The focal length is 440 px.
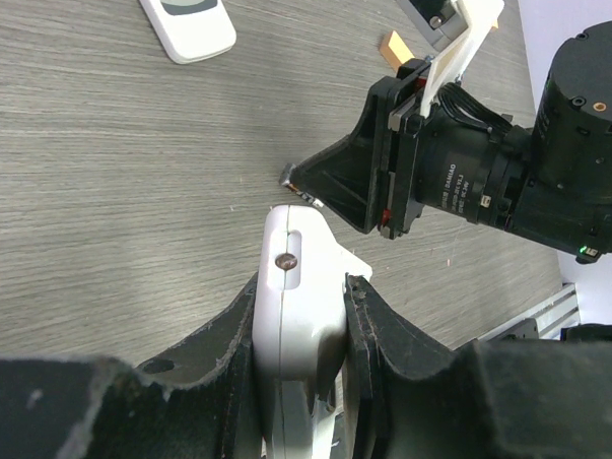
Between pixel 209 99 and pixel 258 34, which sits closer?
pixel 209 99

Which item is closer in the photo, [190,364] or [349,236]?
[190,364]

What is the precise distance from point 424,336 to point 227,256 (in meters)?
0.228

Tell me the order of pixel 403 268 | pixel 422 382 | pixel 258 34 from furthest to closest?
pixel 403 268 > pixel 258 34 > pixel 422 382

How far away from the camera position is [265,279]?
0.099 metres

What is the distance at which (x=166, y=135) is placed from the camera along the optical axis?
0.940 feet

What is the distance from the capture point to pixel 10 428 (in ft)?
0.102

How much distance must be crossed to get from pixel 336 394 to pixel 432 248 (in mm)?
395

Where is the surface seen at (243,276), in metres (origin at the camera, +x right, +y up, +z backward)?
(-0.044, -0.033, -0.312)

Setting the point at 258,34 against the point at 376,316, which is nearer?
the point at 376,316

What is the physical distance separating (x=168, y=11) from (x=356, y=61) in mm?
201

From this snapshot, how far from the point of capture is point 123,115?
269mm

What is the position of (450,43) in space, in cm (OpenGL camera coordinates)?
(7.2, 9.2, -21.4)

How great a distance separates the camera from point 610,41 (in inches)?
6.42

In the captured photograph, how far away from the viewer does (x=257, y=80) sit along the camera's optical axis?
341mm

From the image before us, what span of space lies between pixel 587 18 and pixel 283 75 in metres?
0.624

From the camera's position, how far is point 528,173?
22.2cm

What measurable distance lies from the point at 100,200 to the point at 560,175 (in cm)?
24.0

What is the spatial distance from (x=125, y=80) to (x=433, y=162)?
0.634ft

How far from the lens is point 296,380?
0.299ft

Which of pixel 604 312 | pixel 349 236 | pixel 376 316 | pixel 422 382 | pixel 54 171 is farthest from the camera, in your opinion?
pixel 604 312

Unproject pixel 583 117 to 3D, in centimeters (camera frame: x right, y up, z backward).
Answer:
(10.3, 4.2, -15.8)

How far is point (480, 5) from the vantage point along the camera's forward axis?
0.205 metres
